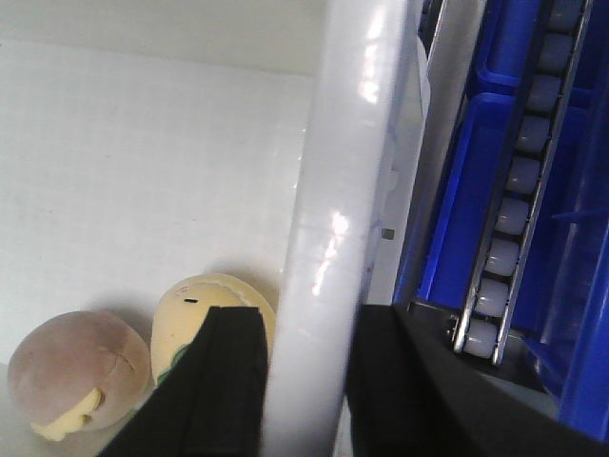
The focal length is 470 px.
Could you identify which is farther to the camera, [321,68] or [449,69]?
[449,69]

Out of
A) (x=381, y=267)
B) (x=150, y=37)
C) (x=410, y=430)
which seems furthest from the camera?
(x=150, y=37)

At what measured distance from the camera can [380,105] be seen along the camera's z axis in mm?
86

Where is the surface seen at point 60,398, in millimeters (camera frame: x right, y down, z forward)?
(-137, 104, 266)

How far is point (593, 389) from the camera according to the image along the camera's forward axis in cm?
23.4

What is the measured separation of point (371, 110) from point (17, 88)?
14.74 inches

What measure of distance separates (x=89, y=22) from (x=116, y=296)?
19.2 cm

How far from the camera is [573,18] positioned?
0.408 metres

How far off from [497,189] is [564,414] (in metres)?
0.203

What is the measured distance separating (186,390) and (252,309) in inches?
1.26

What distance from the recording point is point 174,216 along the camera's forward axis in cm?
34.6

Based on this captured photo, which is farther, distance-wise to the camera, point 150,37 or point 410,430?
point 150,37

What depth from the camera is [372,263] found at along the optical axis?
0.301 feet

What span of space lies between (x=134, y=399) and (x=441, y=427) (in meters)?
0.270

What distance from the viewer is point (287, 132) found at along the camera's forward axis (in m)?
0.323

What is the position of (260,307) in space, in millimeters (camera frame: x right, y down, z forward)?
(-27, 56, 284)

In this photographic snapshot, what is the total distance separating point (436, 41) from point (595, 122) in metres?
0.147

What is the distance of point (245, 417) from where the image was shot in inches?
2.96

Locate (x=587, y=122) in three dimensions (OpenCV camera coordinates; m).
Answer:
(0.250, -0.081, 0.419)

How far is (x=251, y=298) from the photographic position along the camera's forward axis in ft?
0.934

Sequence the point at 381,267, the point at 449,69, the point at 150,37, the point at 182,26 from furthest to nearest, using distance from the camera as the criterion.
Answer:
1. the point at 449,69
2. the point at 150,37
3. the point at 182,26
4. the point at 381,267

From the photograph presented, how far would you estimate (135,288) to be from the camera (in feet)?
1.154

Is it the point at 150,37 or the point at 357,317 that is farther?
the point at 150,37
